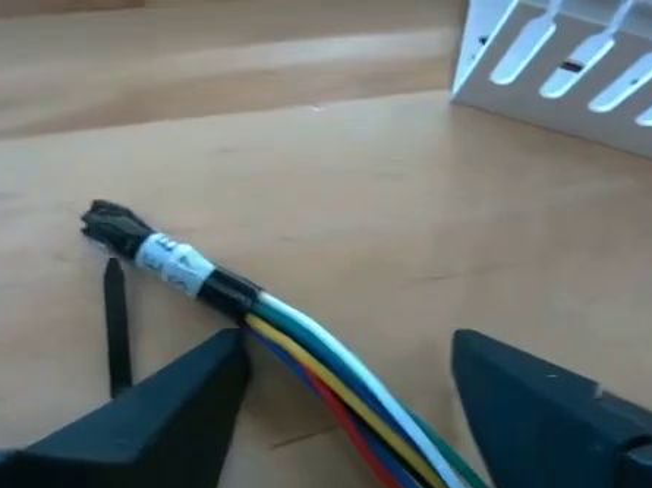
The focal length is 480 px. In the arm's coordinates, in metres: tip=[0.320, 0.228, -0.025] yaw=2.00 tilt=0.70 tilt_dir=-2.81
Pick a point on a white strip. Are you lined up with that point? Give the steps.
White strip: at (265, 298)
Spot straight below the gripper: (344, 350)
Error right in the image ≈ -0.019 m
Error up in the image ≈ 0.010 m
Image right, in the arm's axes = (cos(yaw), sin(yaw)) = (cos(2.00), sin(2.00)) = (-0.416, 0.909)
Image up, in the arm's axes = (-sin(yaw), cos(yaw)) = (-0.909, -0.416)
Move = error right × image right + error up × image up = -0.019 × (-0.416, 0.909) + 0.010 × (-0.909, -0.416) = (-0.001, -0.021) m
New position = tip + move = (0.320, 0.228) + (-0.001, -0.021) = (0.319, 0.207) m
Distance to move = √((-0.001)² + (-0.021)²) = 0.021 m
Lined up (within 0.02 m)? 0.021 ≥ 0.02, so no
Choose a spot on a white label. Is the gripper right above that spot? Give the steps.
White label: at (169, 257)
Spot straight below the gripper: (344, 350)
Error right in the image ≈ -0.039 m
Error up in the image ≈ 0.017 m
Image right, in the arm's axes = (cos(yaw), sin(yaw)) = (cos(2.00), sin(2.00)) = (-0.416, 0.909)
Image up, in the arm's axes = (-sin(yaw), cos(yaw)) = (-0.909, -0.416)
Move = error right × image right + error up × image up = -0.039 × (-0.416, 0.909) + 0.017 × (-0.909, -0.416) = (0.001, -0.043) m
New position = tip + move = (0.320, 0.228) + (0.001, -0.043) = (0.321, 0.185) m
Distance to move = √(0.001² + (-0.043)²) = 0.043 m
Lined up (within 0.02 m)? 0.043 ≥ 0.02, so no
